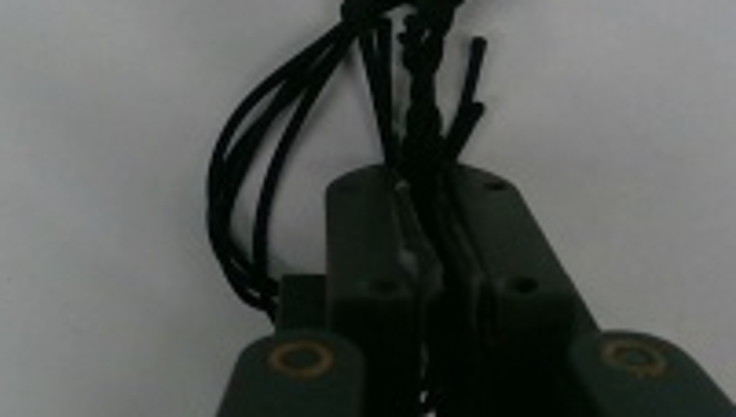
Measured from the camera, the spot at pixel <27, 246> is 118 mm away.
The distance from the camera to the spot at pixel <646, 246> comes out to 109 mm.
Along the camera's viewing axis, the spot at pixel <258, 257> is 114 mm out.
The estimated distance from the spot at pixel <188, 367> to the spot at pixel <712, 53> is 85 mm.
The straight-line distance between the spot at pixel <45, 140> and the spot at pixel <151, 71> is 19 mm.
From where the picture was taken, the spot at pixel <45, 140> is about 114 mm away.
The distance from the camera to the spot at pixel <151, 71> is 110 mm.
